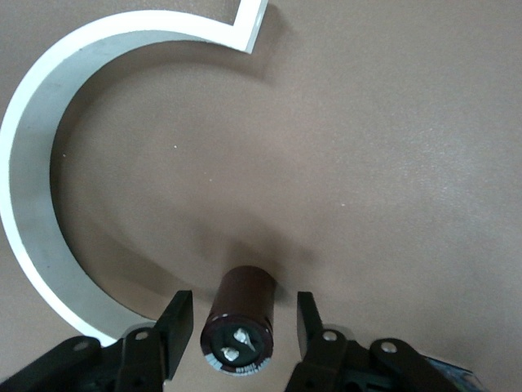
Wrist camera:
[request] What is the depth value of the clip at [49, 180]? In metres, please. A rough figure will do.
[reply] Its depth is about 0.16 m.
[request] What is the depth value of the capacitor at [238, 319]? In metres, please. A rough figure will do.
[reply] Its depth is about 0.12 m.
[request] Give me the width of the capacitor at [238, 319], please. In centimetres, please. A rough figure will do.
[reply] My estimate is 3 cm.
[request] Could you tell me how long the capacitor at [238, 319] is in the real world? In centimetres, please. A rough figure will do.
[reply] I make the capacitor at [238, 319] about 5 cm.
